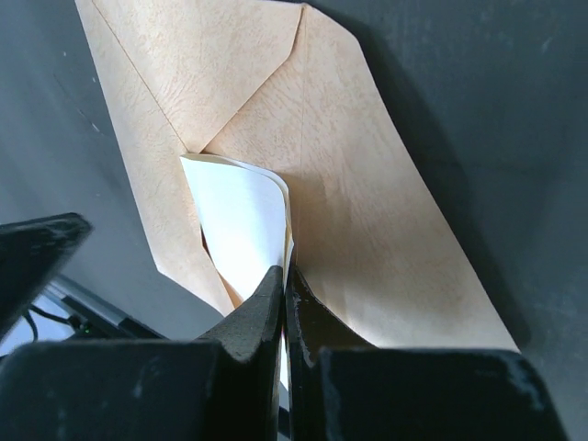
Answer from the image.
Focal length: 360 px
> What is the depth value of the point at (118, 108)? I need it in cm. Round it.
approximately 17 centimetres
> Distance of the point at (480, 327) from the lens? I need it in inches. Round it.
approximately 4 inches
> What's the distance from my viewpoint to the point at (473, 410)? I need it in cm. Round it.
approximately 3 centimetres
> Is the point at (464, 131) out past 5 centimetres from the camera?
yes
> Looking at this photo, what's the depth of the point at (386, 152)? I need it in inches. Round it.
approximately 4 inches
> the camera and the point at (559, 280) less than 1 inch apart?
no
